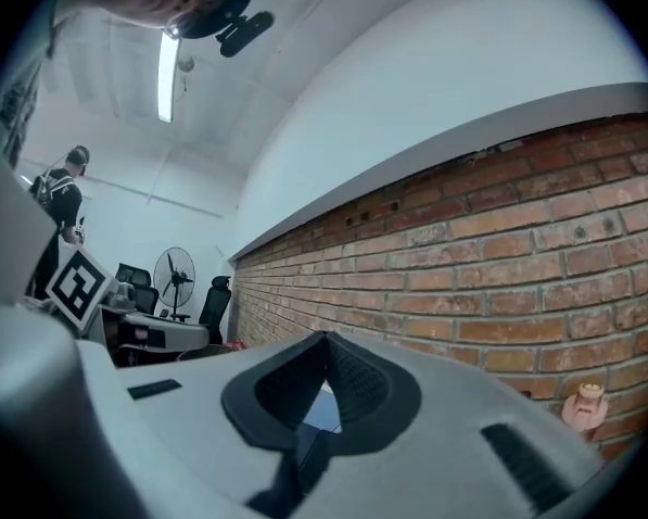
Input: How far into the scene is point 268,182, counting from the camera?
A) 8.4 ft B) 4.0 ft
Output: B
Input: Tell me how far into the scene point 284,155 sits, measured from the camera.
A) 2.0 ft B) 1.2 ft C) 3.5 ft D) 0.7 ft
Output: C
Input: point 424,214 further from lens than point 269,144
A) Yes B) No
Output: B
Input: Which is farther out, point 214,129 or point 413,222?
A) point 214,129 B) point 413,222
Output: A
